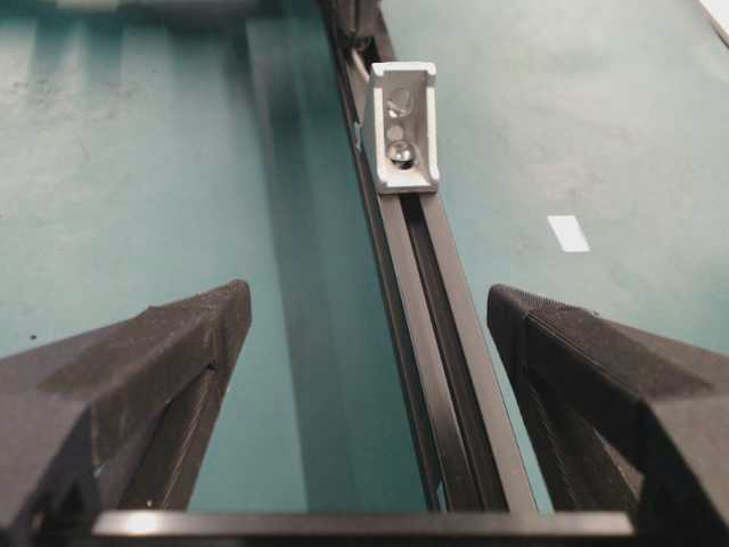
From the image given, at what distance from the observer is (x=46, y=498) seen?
87 millimetres

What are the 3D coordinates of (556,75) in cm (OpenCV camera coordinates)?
(9.3, -8.8, 32.9)

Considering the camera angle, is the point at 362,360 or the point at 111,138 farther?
the point at 111,138

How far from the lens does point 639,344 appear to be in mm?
115

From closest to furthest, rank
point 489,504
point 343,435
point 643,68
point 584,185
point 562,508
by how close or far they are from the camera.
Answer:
point 562,508 < point 489,504 < point 343,435 < point 584,185 < point 643,68

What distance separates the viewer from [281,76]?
12.05 inches

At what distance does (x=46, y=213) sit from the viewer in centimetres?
24.3

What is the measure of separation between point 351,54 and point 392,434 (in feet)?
0.453

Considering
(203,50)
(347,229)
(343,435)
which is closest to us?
(343,435)

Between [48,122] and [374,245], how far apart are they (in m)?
0.141

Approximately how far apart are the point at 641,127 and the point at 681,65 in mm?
61

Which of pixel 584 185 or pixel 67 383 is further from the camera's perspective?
pixel 584 185

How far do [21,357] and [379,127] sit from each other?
0.134 m

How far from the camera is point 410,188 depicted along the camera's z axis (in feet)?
0.701

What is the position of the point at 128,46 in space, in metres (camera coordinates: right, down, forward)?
(-0.096, -0.095, 0.310)

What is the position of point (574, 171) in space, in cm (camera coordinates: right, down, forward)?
(8.8, -3.9, 28.7)

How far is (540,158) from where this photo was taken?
29.0 cm

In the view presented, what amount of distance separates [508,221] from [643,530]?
177 mm

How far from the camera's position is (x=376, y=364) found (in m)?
0.217

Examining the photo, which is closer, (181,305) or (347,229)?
(181,305)

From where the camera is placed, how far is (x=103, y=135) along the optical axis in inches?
10.70

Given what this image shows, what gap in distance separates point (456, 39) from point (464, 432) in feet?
0.747

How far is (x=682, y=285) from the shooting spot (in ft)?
0.829
